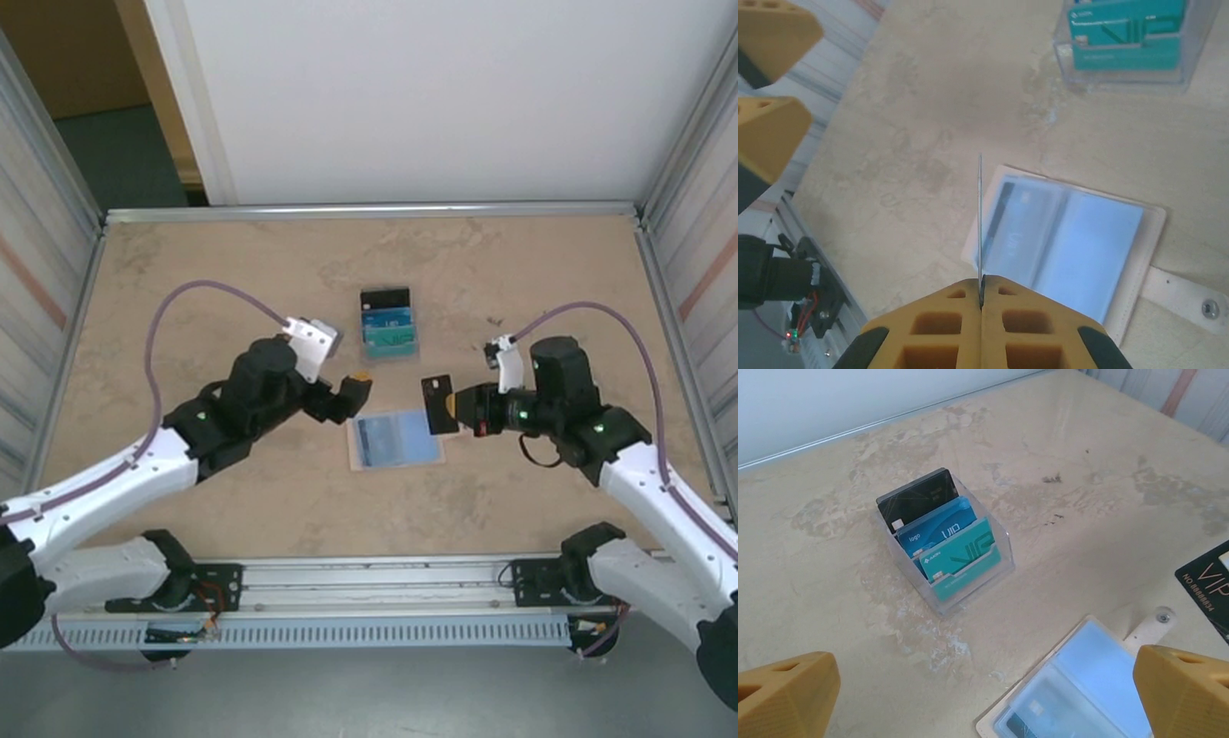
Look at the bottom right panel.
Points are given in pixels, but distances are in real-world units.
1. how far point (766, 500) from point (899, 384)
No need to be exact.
0.34m
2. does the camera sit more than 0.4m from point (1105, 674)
no
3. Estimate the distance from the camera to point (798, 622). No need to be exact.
0.30m
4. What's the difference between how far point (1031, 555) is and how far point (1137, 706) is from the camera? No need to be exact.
0.10m
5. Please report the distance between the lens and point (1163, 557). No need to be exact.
0.37m
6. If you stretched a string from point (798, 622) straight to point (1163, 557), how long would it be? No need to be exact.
0.42m
